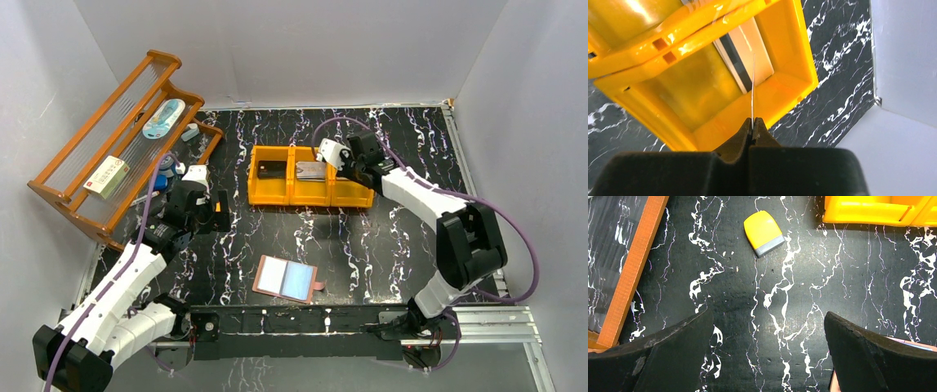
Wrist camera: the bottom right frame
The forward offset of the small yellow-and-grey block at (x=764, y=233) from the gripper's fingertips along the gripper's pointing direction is 14 cm.
